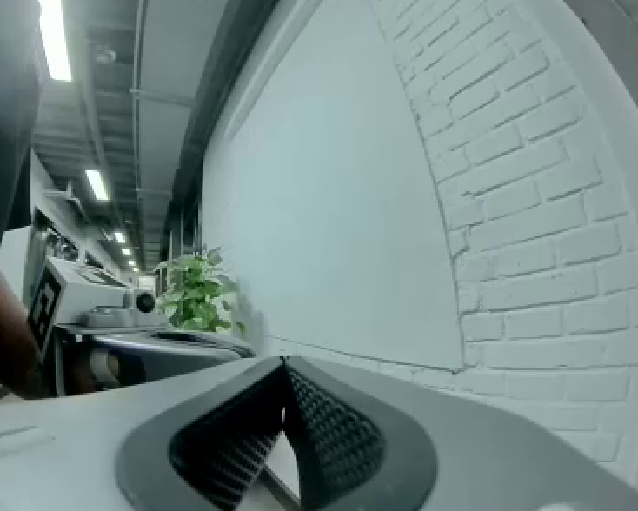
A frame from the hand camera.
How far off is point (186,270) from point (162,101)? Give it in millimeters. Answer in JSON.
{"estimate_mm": 1457}

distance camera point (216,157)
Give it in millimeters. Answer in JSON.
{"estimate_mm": 2218}

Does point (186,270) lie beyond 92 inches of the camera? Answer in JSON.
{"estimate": false}

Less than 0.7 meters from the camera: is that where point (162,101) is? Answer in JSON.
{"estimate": false}

